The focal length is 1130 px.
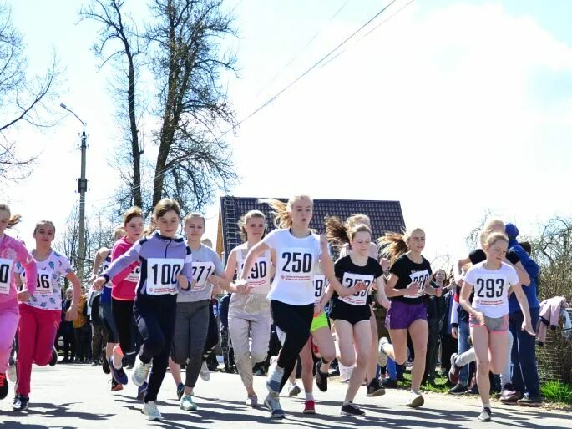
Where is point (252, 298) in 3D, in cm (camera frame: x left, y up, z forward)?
(36, -90, 1225)

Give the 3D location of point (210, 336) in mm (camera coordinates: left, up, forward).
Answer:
(868, -1415, 13242)

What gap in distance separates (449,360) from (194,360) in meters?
6.76

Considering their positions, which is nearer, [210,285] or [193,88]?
[210,285]

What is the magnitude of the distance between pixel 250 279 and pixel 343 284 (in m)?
1.16

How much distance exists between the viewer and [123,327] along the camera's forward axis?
45.4ft

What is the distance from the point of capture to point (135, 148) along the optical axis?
148 ft

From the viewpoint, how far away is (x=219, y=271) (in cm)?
1161

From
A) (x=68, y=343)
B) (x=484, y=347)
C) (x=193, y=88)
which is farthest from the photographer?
(x=193, y=88)

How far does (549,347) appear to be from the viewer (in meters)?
14.5

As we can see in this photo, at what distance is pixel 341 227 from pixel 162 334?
333 centimetres

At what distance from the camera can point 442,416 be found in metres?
11.6

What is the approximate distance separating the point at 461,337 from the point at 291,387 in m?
2.58

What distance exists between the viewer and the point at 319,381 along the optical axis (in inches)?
582

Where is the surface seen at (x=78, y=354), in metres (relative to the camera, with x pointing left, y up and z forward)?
(5.67, -3.83, 31.56)

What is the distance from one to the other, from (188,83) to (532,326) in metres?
33.0

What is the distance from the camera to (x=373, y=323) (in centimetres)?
1334

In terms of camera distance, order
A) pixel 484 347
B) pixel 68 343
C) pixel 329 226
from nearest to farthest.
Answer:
pixel 484 347, pixel 329 226, pixel 68 343

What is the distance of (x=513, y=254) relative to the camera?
13.0 metres

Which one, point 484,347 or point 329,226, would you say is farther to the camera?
point 329,226

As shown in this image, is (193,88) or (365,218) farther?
(193,88)

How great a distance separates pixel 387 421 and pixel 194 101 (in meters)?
34.8

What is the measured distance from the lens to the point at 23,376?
39.8 ft
